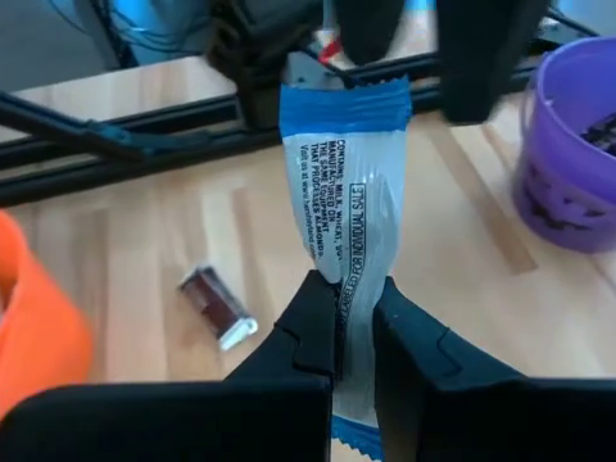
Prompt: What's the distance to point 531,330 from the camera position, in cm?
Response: 31.1

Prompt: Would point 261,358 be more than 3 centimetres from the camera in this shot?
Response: yes

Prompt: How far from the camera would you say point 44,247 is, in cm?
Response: 38.9

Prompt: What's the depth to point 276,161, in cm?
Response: 42.6

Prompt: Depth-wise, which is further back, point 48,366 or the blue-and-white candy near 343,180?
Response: point 48,366

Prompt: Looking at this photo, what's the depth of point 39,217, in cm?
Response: 40.9

